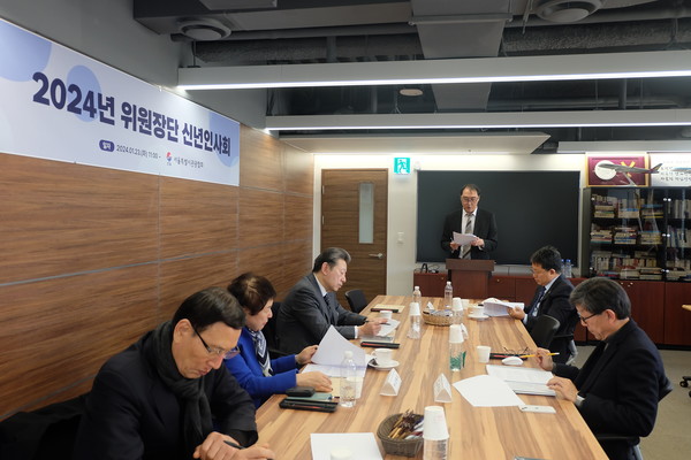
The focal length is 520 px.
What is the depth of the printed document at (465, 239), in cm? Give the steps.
Endpoints: (452, 235), (478, 238)
Actual size ≈ 24.7 cm
Apparent size = √((478 - 452)² + (238 - 235)²) = 26 px
Distance from the camera = focal length · actual size / apparent size = 520 · 24.7 / 26 = 494.0 cm
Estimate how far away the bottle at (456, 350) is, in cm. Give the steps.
Endpoints: (456, 324), (457, 371)
Actual size ≈ 23.1 cm
Apparent size = √((457 - 456)² + (371 - 324)²) = 47 px
Distance from the camera = focal length · actual size / apparent size = 520 · 23.1 / 47 = 255.6 cm
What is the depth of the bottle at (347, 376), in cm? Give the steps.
Endpoints: (351, 351), (346, 407)
Actual size ≈ 21.5 cm
Apparent size = √((351 - 346)² + (407 - 351)²) = 56 px
Distance from the camera = focal length · actual size / apparent size = 520 · 21.5 / 56 = 199.6 cm
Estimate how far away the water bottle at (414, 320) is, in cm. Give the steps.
Endpoints: (415, 301), (414, 339)
Actual size ≈ 23.1 cm
Apparent size = √((415 - 414)² + (339 - 301)²) = 38 px
Distance from the camera = focal length · actual size / apparent size = 520 · 23.1 / 38 = 316.1 cm
